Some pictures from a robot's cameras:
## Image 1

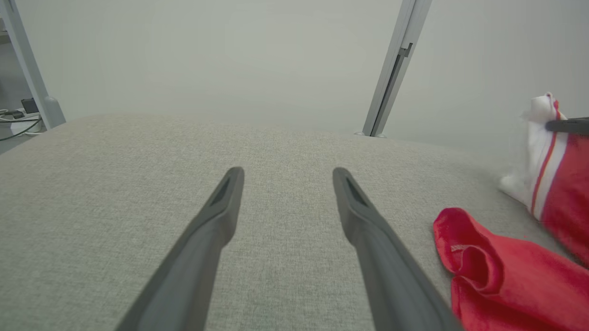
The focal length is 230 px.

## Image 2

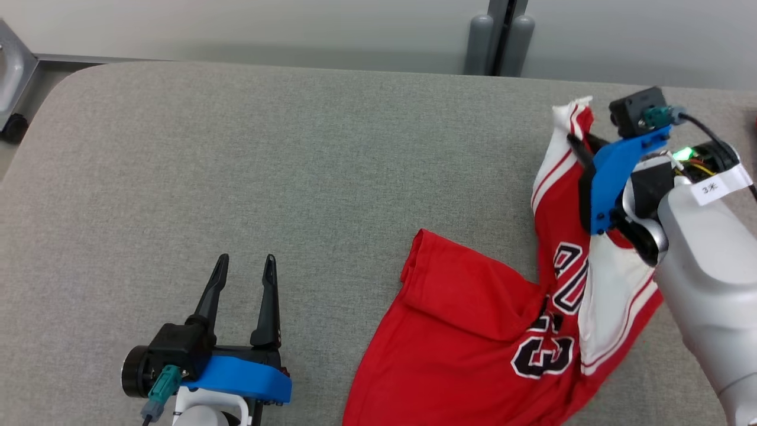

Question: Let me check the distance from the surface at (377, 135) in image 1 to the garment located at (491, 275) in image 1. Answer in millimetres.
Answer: It comes to 599 millimeters.

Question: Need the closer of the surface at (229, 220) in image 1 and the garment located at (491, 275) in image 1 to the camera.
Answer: The surface at (229, 220) in image 1 sits closer.

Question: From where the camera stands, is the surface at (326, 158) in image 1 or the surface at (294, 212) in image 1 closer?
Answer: The surface at (294, 212) in image 1 is closest.

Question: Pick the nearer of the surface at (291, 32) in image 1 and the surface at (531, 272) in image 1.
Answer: The nearer one is the surface at (531, 272) in image 1.

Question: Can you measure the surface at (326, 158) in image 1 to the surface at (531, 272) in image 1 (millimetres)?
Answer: Close to 220 millimeters.

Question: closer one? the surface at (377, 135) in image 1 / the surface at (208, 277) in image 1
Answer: That's the surface at (208, 277) in image 1.

